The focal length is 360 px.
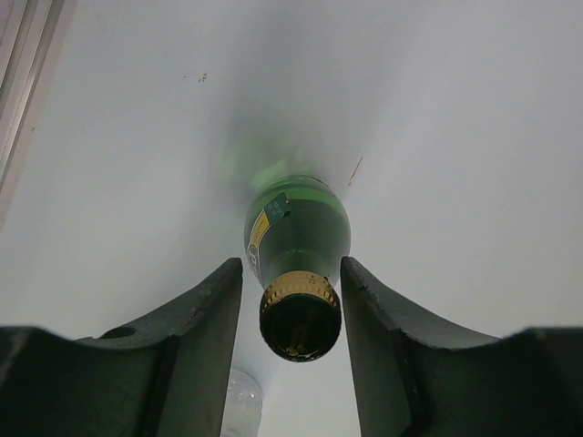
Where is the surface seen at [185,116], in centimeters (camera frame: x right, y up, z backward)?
(-8.4, 8.0, -27.1)

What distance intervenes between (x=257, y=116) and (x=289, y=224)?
5.35 inches

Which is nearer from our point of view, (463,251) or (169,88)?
(169,88)

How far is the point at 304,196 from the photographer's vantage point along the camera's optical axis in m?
0.189

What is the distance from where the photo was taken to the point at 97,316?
311 mm

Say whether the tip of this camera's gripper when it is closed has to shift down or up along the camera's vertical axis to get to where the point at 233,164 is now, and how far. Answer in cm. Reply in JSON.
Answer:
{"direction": "up", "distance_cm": 6.3}

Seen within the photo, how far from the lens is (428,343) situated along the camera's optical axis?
0.197ft

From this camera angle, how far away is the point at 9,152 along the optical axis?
274 millimetres

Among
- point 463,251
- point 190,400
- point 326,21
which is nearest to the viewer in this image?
point 190,400

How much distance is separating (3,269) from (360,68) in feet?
1.105

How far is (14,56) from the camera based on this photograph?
0.268 meters

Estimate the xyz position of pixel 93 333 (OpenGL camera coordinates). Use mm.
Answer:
(-180, -101, -315)

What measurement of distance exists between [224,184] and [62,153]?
0.129 metres

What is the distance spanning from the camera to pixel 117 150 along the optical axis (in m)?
0.276

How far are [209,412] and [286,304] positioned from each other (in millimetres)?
37

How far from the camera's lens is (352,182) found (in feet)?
0.937

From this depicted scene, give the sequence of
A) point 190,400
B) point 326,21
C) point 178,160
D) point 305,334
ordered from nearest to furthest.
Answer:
point 190,400
point 305,334
point 326,21
point 178,160

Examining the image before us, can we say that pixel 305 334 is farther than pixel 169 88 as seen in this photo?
No

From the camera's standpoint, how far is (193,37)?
0.846 ft

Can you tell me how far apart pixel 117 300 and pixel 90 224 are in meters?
0.070

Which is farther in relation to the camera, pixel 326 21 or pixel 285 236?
pixel 326 21

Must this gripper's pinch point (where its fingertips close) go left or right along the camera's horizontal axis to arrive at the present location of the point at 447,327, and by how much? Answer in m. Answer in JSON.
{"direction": "right", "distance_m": 0.035}

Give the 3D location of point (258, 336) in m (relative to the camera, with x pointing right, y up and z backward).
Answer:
(-0.033, -0.103, -0.318)

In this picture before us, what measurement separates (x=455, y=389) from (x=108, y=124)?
29.3 cm

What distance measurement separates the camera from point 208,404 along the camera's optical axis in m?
0.091

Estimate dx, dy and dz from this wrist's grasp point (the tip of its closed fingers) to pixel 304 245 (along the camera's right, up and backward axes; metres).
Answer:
(0.006, 0.007, -0.003)

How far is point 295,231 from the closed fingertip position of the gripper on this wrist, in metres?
0.018
